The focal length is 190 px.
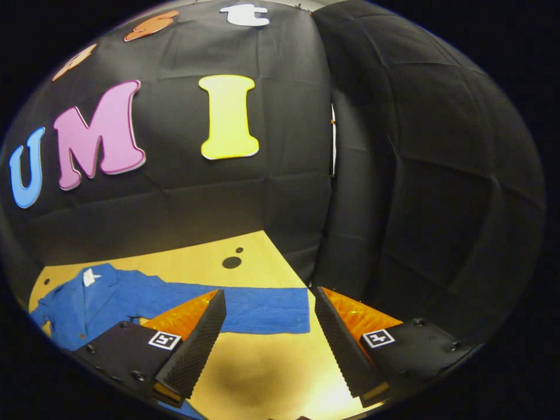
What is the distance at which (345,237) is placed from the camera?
27.97 inches

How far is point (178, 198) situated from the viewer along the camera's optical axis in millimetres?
485

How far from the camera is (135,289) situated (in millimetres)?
323

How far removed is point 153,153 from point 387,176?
709mm

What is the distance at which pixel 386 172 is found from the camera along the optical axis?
54.1cm

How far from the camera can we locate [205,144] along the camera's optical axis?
1.491ft

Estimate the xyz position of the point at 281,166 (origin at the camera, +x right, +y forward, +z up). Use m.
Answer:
(0.006, 0.591, 0.159)

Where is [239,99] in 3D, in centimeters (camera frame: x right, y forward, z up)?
(-10.9, 44.4, 36.3)

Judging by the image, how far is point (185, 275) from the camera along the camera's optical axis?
417 millimetres

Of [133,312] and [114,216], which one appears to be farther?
[114,216]

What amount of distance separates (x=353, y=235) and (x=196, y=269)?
570mm

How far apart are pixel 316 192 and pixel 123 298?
0.729 meters

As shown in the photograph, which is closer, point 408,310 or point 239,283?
point 239,283

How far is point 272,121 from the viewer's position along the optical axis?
51.6cm

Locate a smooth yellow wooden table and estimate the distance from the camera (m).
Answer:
(263, 356), 0.202 m

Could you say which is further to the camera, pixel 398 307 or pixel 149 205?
pixel 398 307

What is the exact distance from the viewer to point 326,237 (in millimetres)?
774

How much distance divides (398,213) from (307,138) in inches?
16.29
